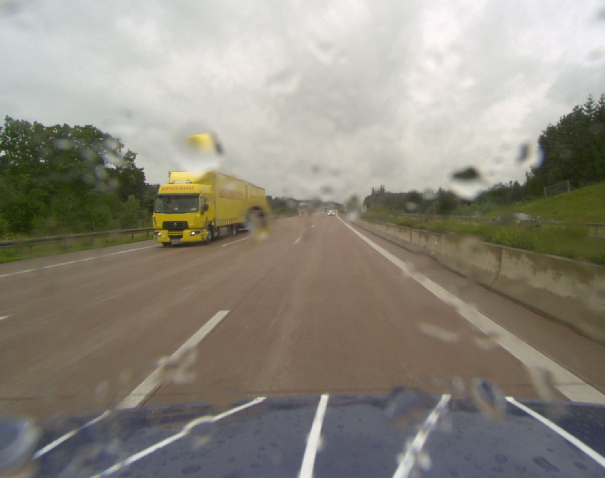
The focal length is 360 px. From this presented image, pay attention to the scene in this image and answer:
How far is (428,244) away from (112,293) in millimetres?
8537

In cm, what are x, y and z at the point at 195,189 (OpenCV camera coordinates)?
(-526, -250, 1817)

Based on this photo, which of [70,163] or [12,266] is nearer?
[12,266]

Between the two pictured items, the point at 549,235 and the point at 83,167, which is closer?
the point at 549,235

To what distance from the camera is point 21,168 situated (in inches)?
1780

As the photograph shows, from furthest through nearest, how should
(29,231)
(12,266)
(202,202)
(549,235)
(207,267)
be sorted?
(29,231), (202,202), (12,266), (207,267), (549,235)

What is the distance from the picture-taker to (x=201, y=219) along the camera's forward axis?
18.0m

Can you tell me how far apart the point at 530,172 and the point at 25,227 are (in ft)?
262

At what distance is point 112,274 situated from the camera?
433 inches

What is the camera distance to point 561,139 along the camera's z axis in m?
54.8

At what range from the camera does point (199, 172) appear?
2013cm

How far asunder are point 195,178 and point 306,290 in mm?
13183

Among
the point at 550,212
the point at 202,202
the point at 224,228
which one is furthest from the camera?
the point at 550,212

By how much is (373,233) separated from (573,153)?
158 ft

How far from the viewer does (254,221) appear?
98.5 ft

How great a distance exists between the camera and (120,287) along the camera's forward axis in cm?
898

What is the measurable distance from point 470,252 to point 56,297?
8.91m

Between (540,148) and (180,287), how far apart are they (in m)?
69.5

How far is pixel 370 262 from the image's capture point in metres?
11.2

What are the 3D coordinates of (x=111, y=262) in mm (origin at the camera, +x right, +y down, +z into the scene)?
(-7009, 821, 13937)

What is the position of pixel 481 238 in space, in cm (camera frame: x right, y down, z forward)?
(418, -3, 811)

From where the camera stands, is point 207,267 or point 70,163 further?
point 70,163

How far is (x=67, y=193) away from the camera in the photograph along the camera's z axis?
4312 centimetres
